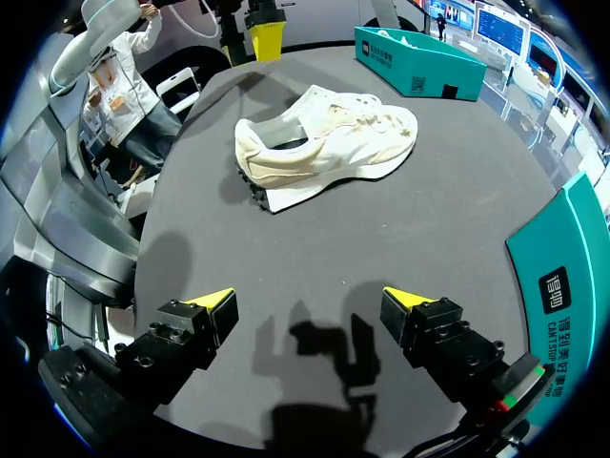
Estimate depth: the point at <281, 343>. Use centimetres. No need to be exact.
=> 19 cm.
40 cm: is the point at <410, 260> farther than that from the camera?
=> No
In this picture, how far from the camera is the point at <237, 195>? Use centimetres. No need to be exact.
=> Depth: 30 cm.
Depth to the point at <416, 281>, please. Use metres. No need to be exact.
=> I'd say 0.20 m.
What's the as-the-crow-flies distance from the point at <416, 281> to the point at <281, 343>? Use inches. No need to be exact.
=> About 7 in apart.
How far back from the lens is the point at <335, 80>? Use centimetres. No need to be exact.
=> Approximately 47 cm.
